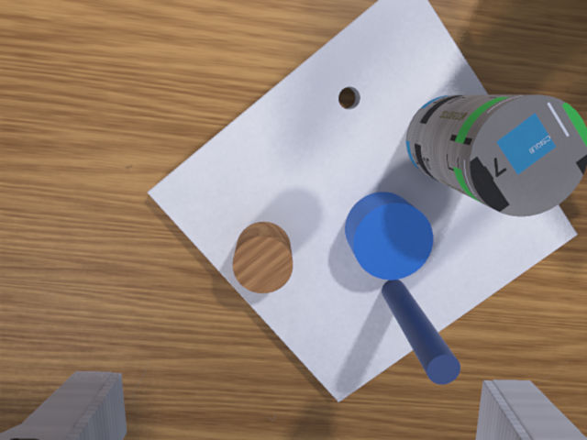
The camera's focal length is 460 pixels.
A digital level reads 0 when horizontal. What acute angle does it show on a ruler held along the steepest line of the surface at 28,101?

0 deg

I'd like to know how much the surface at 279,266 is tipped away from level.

0 deg

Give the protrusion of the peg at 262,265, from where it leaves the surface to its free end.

0.02 meters

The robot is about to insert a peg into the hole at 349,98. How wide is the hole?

0.01 meters

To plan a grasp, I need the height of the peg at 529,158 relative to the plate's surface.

0.06 meters

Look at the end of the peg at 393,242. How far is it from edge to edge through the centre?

0.03 meters

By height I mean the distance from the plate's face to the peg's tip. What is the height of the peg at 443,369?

0.06 meters

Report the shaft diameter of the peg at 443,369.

0.01 meters

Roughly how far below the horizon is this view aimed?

75 deg

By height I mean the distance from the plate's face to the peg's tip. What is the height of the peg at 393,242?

0.02 meters

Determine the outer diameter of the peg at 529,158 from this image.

0.03 meters

